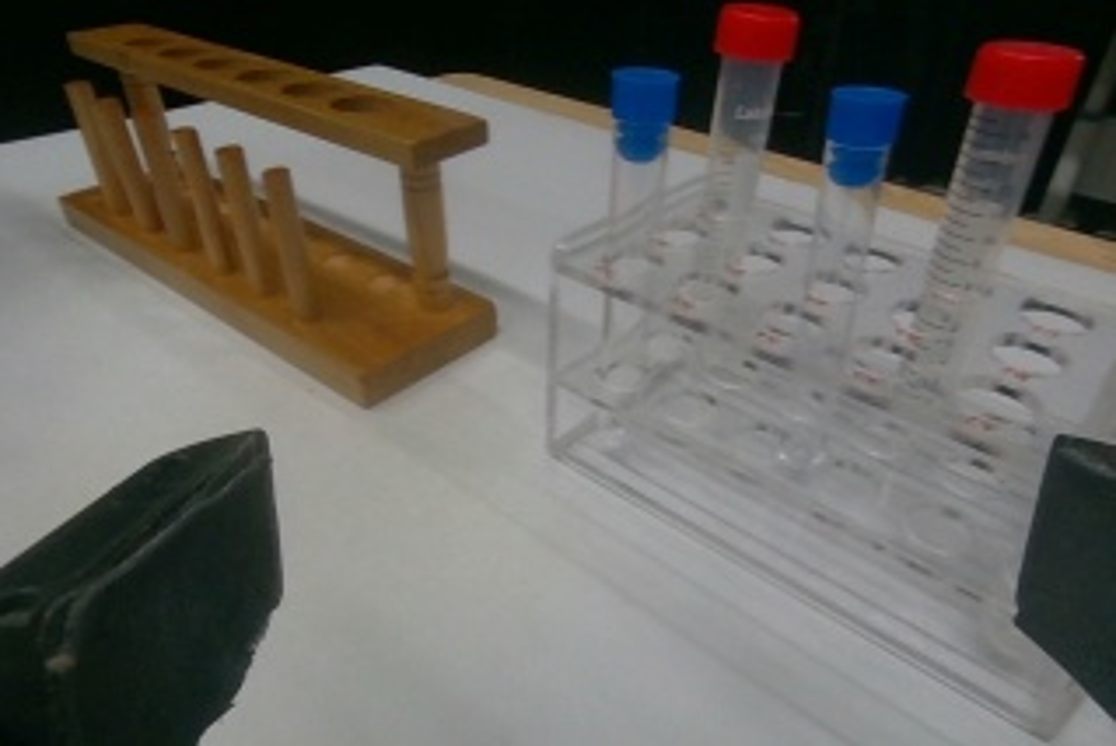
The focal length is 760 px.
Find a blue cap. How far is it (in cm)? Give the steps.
Position in the image: (645, 85)
Edge pixels: (645, 68), (645, 159)
Size in pixels = 159 - 68 = 91 px
True size ≈ 2.1 cm
Distance = focal length · true size / size in pixels = 760 · 2.1 / 91 = 17.5 cm
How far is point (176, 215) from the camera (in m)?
0.319
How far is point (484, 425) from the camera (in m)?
0.262
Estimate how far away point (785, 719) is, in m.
0.175
